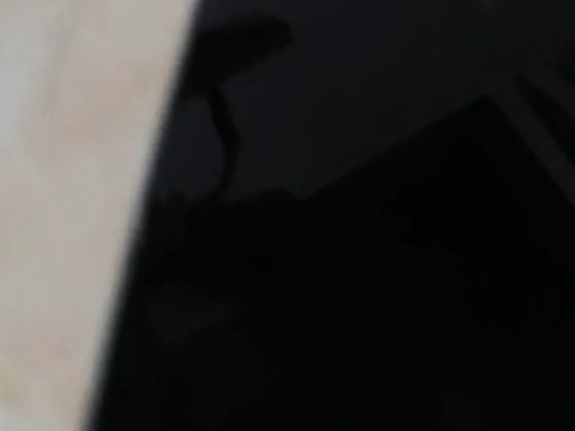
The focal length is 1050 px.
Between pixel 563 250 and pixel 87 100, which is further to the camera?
pixel 87 100

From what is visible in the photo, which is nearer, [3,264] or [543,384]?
[543,384]

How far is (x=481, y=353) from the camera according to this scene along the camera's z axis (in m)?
0.130

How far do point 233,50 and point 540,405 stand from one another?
6.7 centimetres

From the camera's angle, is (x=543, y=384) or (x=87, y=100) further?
(x=87, y=100)

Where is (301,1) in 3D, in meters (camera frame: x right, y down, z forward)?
(0.002, -0.032, 0.154)

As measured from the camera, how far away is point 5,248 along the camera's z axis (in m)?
0.151

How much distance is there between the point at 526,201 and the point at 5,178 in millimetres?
76

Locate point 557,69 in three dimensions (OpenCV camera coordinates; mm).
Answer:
(38, -21, 145)

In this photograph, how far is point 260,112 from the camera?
14.8cm

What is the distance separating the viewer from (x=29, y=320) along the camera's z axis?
0.146 metres

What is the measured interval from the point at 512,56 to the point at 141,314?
0.063m

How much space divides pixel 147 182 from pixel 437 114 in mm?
41

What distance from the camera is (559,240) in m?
0.134

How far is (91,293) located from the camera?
14.7 centimetres

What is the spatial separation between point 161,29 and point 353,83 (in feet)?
0.117

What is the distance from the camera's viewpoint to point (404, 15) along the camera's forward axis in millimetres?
151

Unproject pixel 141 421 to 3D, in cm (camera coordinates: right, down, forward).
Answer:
(-1.9, 2.6, 13.3)

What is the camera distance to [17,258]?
151mm

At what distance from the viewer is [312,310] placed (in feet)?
0.444

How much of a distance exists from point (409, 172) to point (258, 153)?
0.021m
